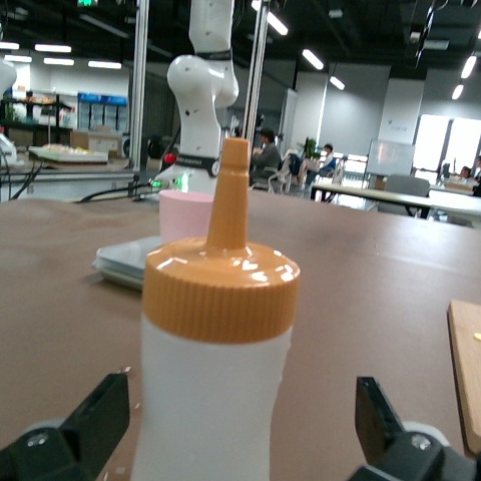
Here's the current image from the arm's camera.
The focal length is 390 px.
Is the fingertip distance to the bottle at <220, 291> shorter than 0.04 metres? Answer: no
